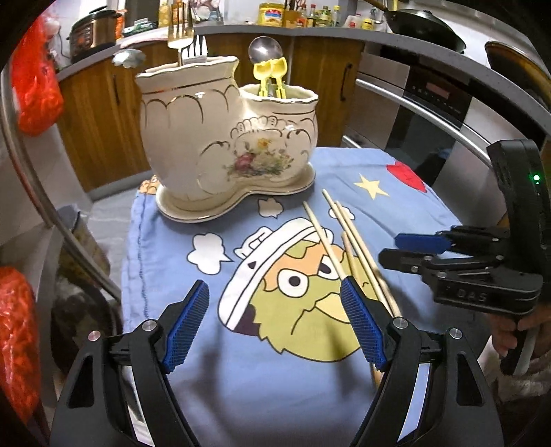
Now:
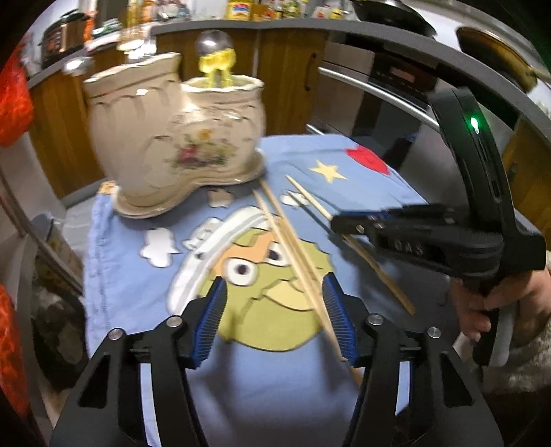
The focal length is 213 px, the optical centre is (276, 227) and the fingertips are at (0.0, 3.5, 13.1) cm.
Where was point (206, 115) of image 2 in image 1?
[265, 124]
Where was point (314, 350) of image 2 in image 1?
[359, 360]
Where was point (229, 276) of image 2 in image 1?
[280, 287]
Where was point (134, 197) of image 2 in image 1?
[184, 201]
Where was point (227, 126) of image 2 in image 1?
[286, 137]
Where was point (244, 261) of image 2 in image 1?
[297, 273]
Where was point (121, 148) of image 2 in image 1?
[176, 149]
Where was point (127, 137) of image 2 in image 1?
[184, 138]
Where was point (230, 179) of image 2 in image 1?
[281, 189]
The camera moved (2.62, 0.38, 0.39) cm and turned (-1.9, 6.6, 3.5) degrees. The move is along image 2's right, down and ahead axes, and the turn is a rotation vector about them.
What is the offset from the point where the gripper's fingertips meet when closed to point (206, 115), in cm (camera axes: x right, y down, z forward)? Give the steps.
In image 1: (265, 124)
Lens distortion: too large to triangulate
Estimated depth ≈ 15.6 cm
Right of the camera ≈ -6.0 cm
Down from the camera ≈ -9.6 cm
From the fingertips = (right, down, depth) − fingertips = (-6.0, -9.6, 15.6) − (0.0, 3.5, 13.1) = (-6.0, -13.1, 2.5) cm
Would closing now pinch that exact spot? no
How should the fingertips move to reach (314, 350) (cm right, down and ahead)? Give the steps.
In image 1: (359, 360)
Lens distortion: too large to triangulate
Estimated depth ≈ 13.6 cm
Right of the camera ≈ 2.8 cm
Down from the camera ≈ 9.1 cm
From the fingertips = (right, down, depth) − fingertips = (2.8, 9.1, 13.6) − (0.0, 3.5, 13.1) = (2.8, 5.6, 0.5) cm
Would closing now pinch that exact spot? no
